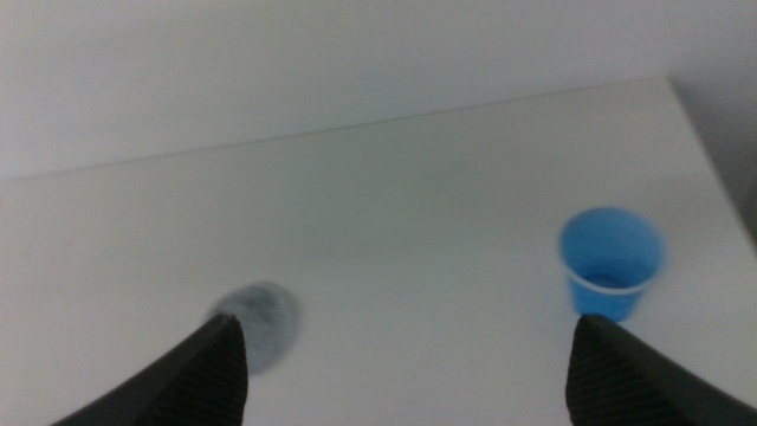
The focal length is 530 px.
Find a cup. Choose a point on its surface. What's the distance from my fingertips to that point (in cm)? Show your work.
Where the fingertips would meet: pixel (403, 360), depth: about 11.9 cm
Cup: pixel (612, 263), depth: about 41.7 cm
Forward = object depth - fingertip depth = 41.7 - 11.9 = 29.8 cm
Right of the fingertips: about 18.0 cm
Down from the fingertips: about 0.5 cm
Straight-line distance = sqrt(forward^2 + right^2 + down^2) = sqrt(29.8^2 + 18.0^2 + 0.5^2) = 34.8 cm
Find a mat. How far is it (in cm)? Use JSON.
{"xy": [261, 326], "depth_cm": 48.4}
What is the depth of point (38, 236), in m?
0.641
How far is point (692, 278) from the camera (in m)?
0.423
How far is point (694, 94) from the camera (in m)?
0.586
